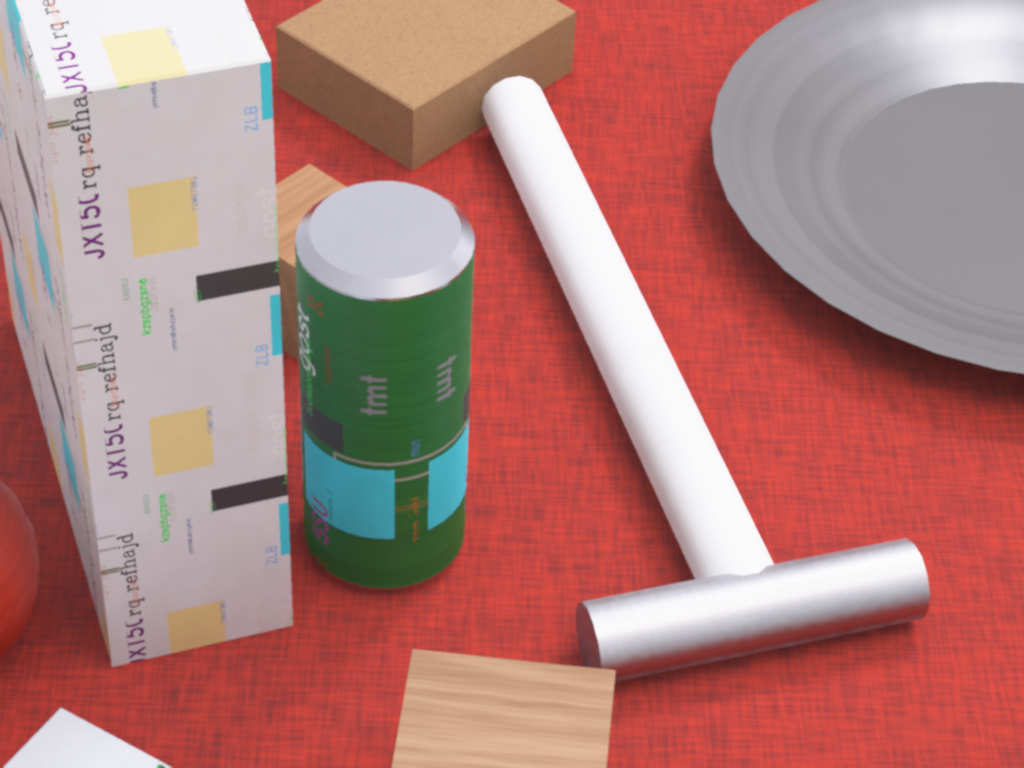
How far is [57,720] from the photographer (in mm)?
711

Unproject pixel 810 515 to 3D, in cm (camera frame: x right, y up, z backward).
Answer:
(10.1, -4.5, -82.0)

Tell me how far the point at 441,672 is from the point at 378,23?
1.177 ft

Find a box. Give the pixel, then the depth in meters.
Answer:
(152,305), 0.665 meters

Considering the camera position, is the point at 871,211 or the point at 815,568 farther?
the point at 871,211

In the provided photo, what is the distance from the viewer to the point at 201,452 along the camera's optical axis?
70.9 cm

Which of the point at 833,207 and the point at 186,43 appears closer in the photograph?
the point at 186,43

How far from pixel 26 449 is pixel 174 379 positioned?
16.1 centimetres

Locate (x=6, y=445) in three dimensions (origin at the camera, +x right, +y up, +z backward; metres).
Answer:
(-0.173, -0.021, -0.830)

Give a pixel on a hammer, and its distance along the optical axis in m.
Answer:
[679, 455], 0.804 m

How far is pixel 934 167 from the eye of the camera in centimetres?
95.5

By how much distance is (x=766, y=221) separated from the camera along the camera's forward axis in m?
0.90

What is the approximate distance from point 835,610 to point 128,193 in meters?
0.27

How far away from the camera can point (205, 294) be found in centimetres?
66.9

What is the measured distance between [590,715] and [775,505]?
16.7cm

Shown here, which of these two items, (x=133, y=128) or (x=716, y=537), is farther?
(x=716, y=537)

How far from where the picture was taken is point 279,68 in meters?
0.97

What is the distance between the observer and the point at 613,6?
103.4 centimetres

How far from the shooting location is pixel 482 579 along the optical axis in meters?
0.79
